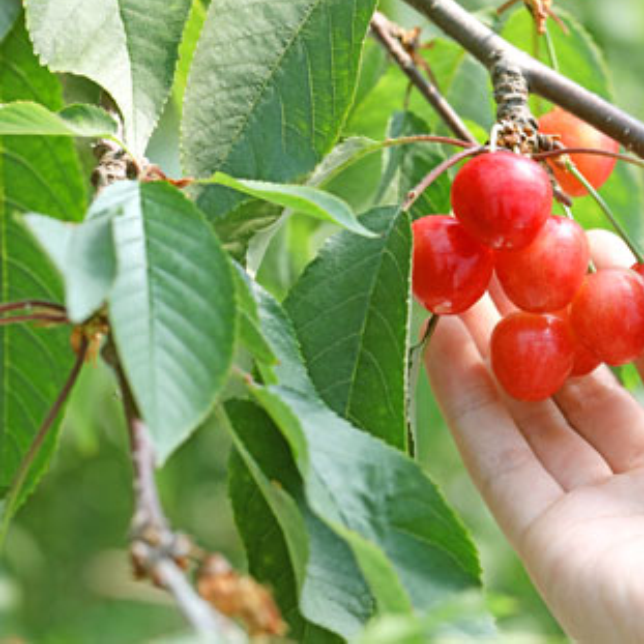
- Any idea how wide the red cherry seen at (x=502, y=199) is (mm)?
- 22mm
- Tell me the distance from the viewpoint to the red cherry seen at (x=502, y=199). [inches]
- 14.9in
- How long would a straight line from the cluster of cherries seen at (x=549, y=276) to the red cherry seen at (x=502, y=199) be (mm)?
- 27mm
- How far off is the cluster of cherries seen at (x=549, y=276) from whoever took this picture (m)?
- 0.396m
